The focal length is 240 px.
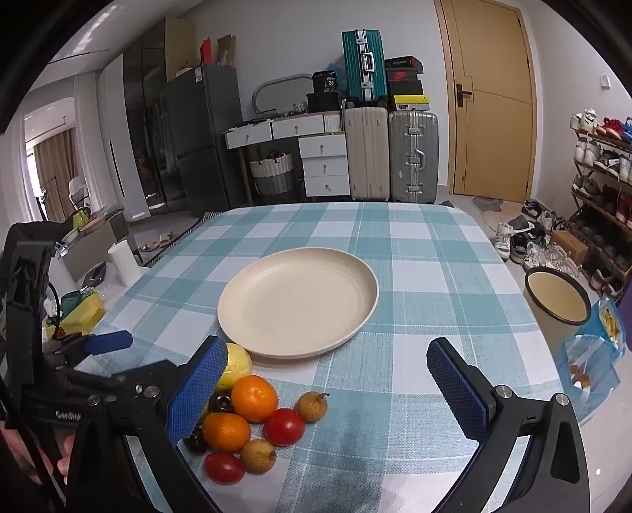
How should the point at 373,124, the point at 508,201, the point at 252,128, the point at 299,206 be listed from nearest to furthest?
the point at 299,206 < the point at 373,124 < the point at 252,128 < the point at 508,201

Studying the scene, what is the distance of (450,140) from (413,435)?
227.8cm

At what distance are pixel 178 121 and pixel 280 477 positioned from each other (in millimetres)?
2486

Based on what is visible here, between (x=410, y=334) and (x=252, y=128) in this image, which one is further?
(x=252, y=128)

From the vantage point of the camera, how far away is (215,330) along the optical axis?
28.0 cm

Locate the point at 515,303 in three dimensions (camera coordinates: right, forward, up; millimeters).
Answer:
(253, 254, -40)

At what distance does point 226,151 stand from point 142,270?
5.293ft

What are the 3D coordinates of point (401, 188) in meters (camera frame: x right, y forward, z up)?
(0.533, 1.624, 0.617)

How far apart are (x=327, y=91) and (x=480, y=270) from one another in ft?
5.532

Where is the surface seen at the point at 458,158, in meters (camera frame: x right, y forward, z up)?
(1.191, 1.788, 1.046)

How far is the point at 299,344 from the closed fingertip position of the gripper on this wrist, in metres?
0.130

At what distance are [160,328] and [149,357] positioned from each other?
0.054 meters

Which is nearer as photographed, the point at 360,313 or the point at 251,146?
the point at 360,313

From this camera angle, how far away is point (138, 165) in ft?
6.632

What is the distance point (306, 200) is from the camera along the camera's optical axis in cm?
195.5

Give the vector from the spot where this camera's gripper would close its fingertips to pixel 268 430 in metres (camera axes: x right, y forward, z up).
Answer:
(-0.047, 0.027, -0.085)

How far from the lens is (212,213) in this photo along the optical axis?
204.9cm

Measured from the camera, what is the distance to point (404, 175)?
1555mm

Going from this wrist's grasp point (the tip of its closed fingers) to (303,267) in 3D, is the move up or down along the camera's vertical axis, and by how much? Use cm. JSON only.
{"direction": "up", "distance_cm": 4.5}

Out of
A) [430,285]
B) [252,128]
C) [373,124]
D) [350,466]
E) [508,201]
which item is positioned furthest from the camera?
[508,201]

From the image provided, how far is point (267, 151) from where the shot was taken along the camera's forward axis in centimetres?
204.9

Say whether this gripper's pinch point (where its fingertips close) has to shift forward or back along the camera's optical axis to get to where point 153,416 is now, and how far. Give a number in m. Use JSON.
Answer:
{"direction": "back", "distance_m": 0.080}

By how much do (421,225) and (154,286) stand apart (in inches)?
21.43

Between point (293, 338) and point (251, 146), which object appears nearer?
point (293, 338)

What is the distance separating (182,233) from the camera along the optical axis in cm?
181.6

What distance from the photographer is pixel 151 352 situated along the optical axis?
0.817 ft

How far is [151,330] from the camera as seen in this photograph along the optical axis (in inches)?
11.18
